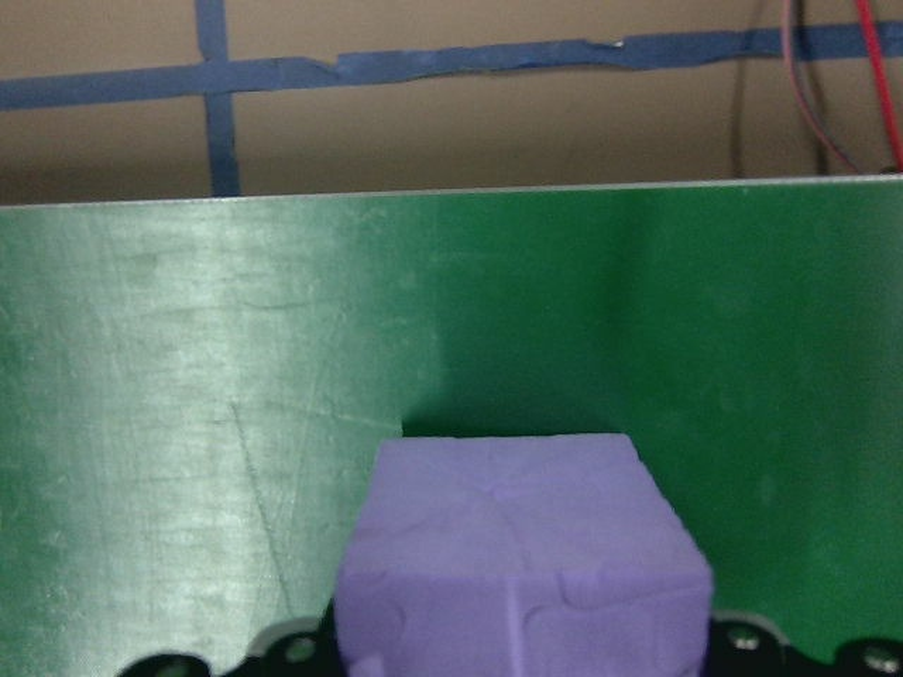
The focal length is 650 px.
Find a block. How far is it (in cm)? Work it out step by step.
Pixel: (524, 564)
Edge pixels: (344, 555), (703, 555)
Size in pixels = 703 − 344 = 359 px
True size ≈ 6.3 cm
Distance = focal length × true size ÷ size in pixels = 650 × 6.3 ÷ 359 = 11.4 cm
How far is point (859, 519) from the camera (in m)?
0.16
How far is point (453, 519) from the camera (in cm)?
12.6
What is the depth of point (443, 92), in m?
0.21
